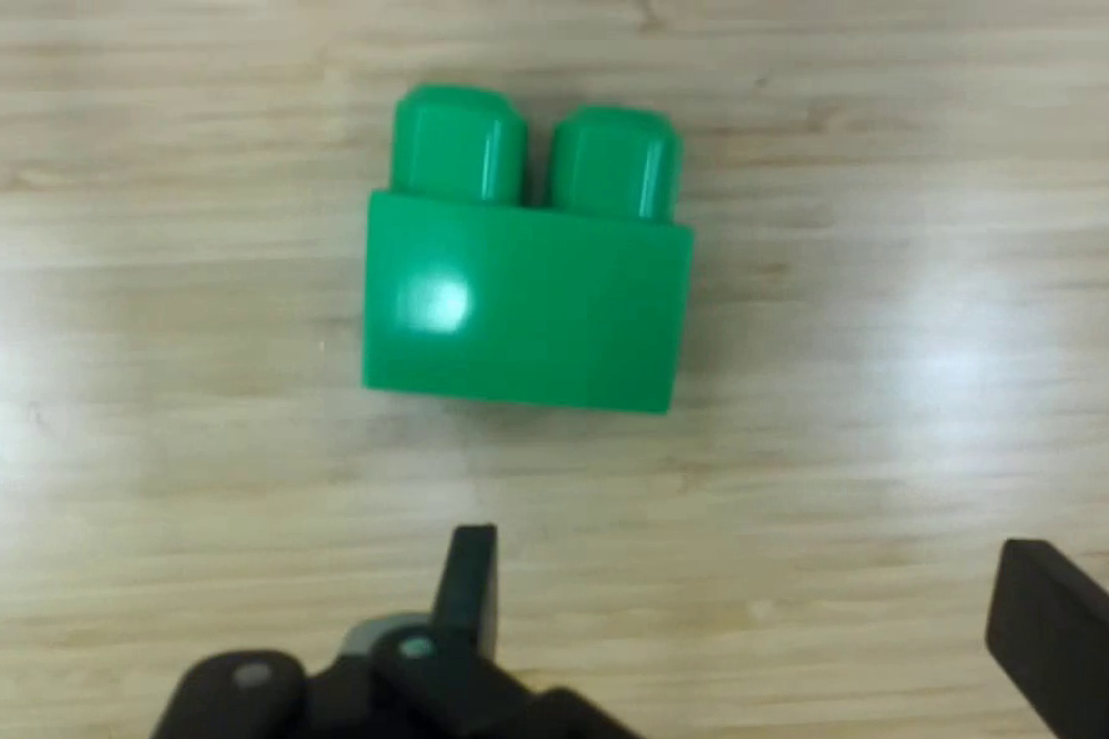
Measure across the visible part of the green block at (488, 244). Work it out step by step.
Physical size ≈ 6.3 cm
Edge pixels: (368, 231), (690, 267)
Apparent size = √((690 - 368)² + (267 - 231)²) = 324 px
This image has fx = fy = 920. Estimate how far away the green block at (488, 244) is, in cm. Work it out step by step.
Depth = focal length × physical size / apparent size = 920 × 6.3 / 324 = 17.9 cm
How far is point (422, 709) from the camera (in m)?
0.103
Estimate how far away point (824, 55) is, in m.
0.199
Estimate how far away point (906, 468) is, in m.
0.235
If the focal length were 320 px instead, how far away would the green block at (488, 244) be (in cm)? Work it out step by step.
Depth = focal length × physical size / apparent size = 320 × 6.3 / 324 = 6.2 cm
